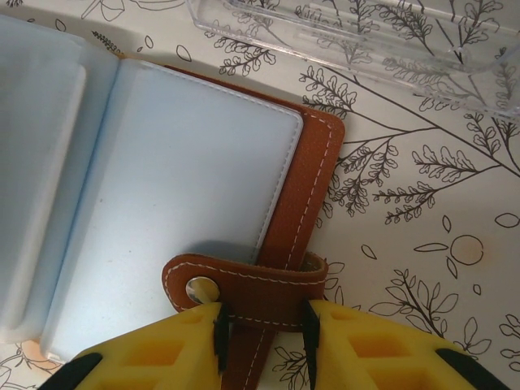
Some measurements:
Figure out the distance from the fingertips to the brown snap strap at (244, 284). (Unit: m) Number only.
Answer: 0.014
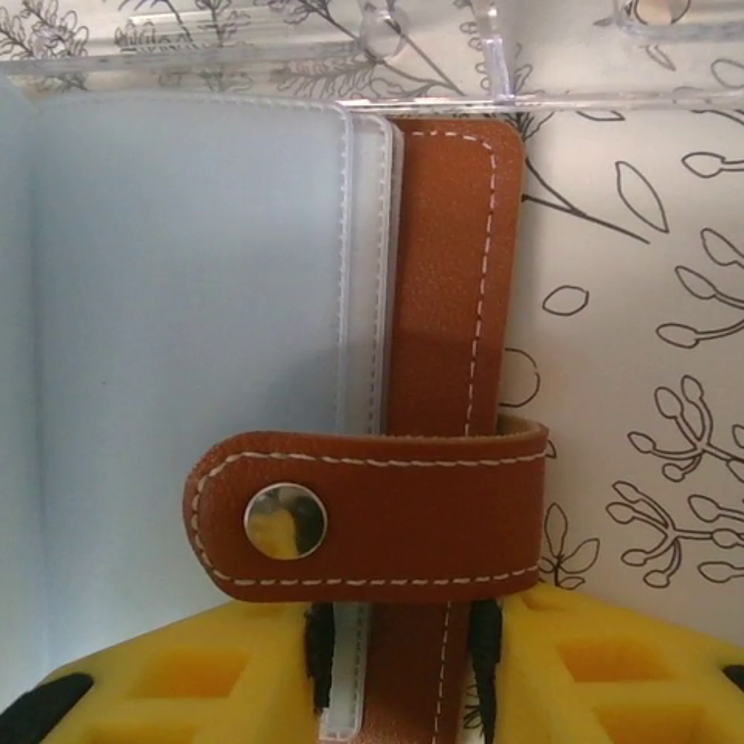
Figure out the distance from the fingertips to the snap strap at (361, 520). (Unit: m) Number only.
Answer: 0.031
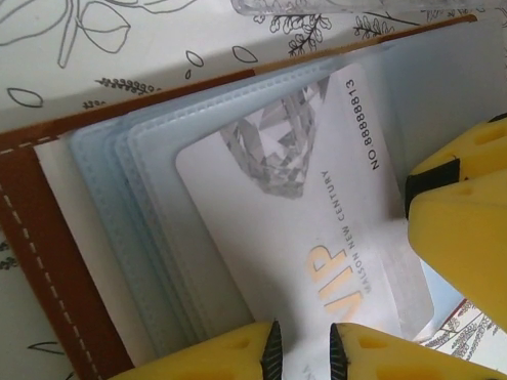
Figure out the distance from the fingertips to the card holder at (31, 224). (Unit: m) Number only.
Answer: 0.062
